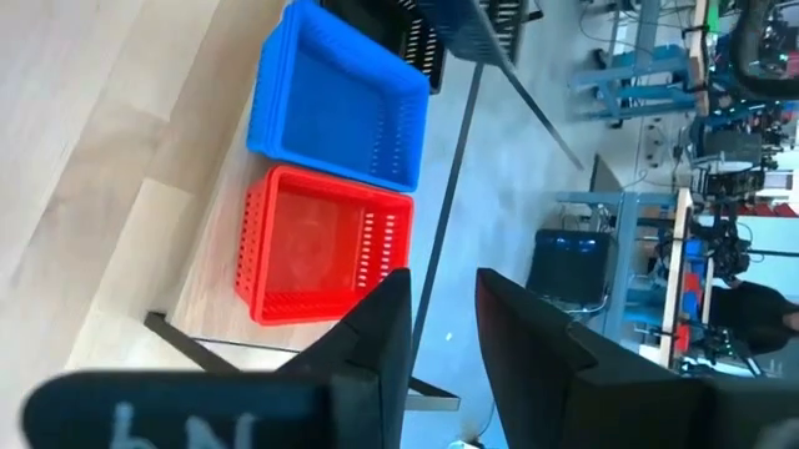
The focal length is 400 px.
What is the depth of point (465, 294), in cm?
204.7
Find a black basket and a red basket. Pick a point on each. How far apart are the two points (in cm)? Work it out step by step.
Black basket: pixel (387, 19), depth: about 42.0 cm
Red basket: pixel (326, 230), depth: about 38.5 cm
Offset in the image plane: about 23.0 cm
Depth offset = 42.0 - 38.5 = 3.5 cm
Distance = sqrt(offset in the image plane^2 + depth offset^2) = sqrt(23.0^2 + 3.5^2) = 23.3 cm
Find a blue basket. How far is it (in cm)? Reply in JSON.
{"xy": [340, 104], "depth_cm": 35.9}
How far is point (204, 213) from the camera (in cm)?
33.2
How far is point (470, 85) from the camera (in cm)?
197.1
